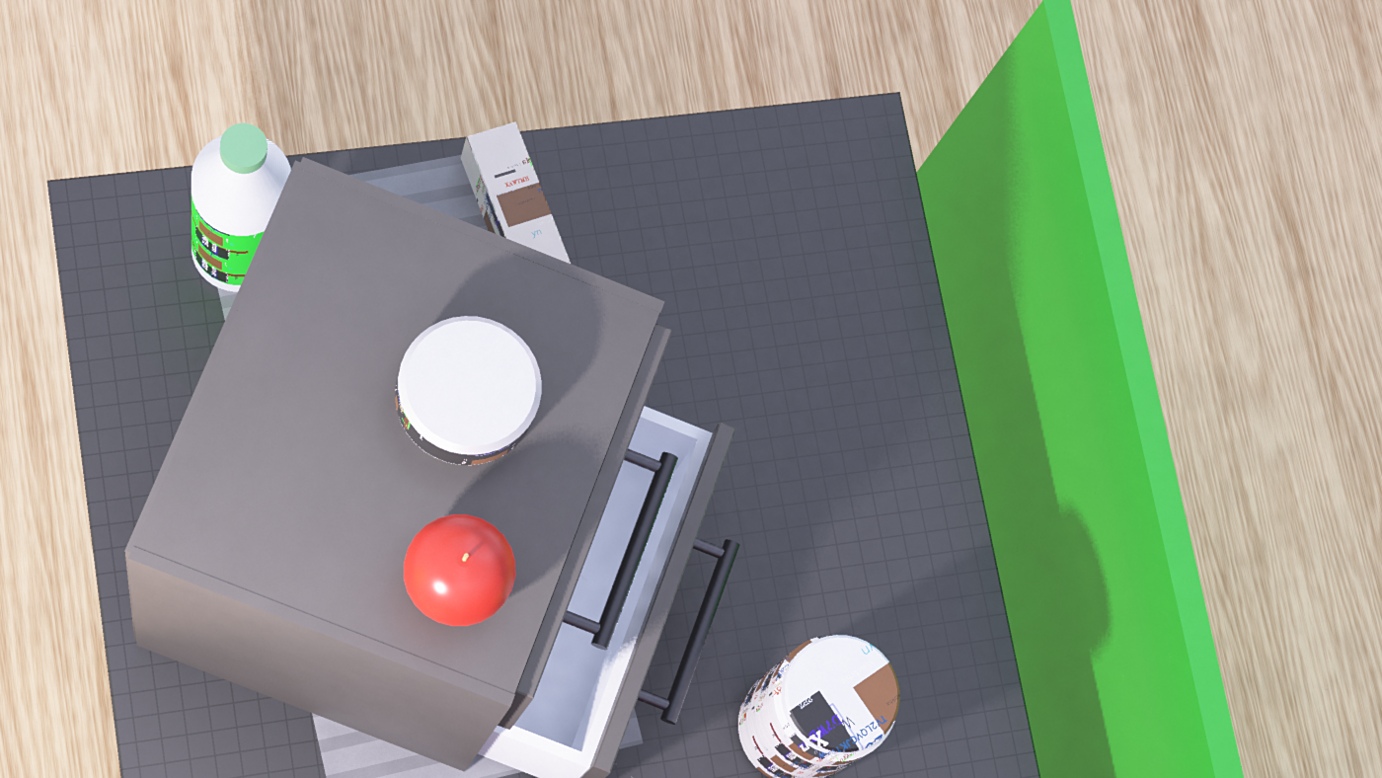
Question: Depth of the jar at (819,709) from the viewer (metres)? A rough figure will do. Use a full sentence.
Answer: The camera's distance to the jar at (819,709) comes out to 1.8 metres.

Question: Which lies at the greater depth: pixel (197,173) or pixel (825,26)? Use a full sentence.
Answer: Of the pair pixel (197,173) and pixel (825,26), the one farther out is pixel (825,26).

Question: Is the can at (468,390) nearer than 4 metres to the camera or not?
Answer: Yes.

Question: How far does the bottle at (233,201) lie from the point of view of this shot (metres)? A rough figure will do. Use a full sentence.
Answer: The bottle at (233,201) appears at a camera distance of 1.8 metres.

Question: Estimate how far from the lens pixel (204,228) is. Use metres. A rough figure will do. Tell me briefly.
Answer: In camera coordinates, pixel (204,228) has a depth of 1.8 metres.

Question: What's the camera's distance to pixel (485,572) (metres)? A rough figure will do. Tell me briefly.
Answer: In camera coordinates, pixel (485,572) has a depth of 1.6 metres.

